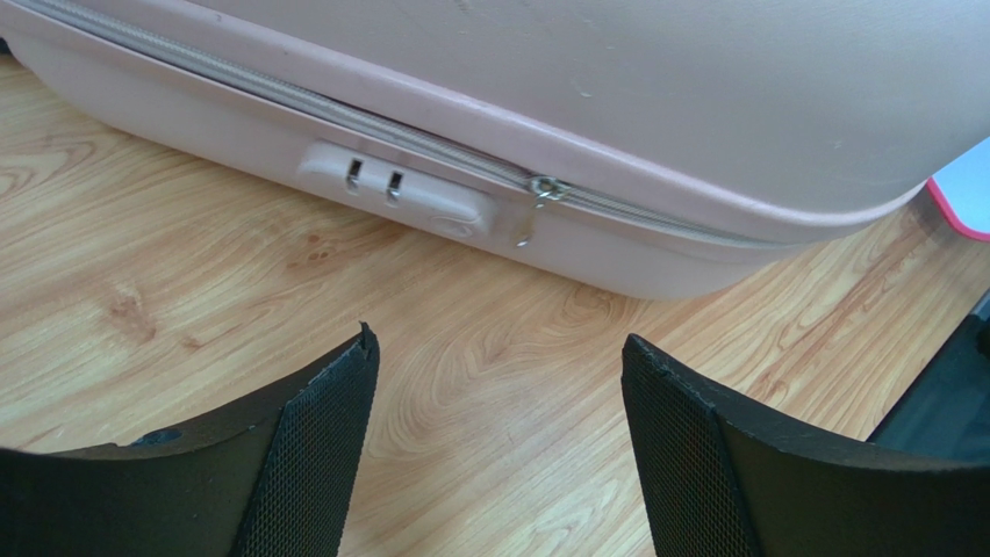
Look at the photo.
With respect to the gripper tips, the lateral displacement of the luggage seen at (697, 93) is 5.6 cm to the right.
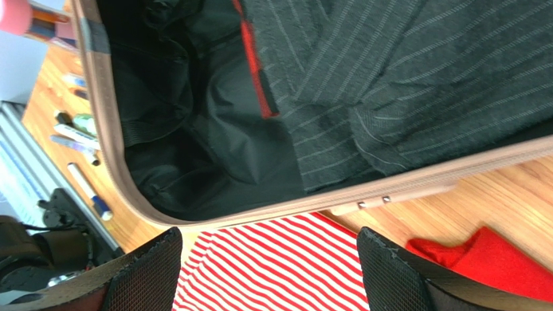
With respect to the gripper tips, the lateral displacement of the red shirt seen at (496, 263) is 17.2 cm to the right.
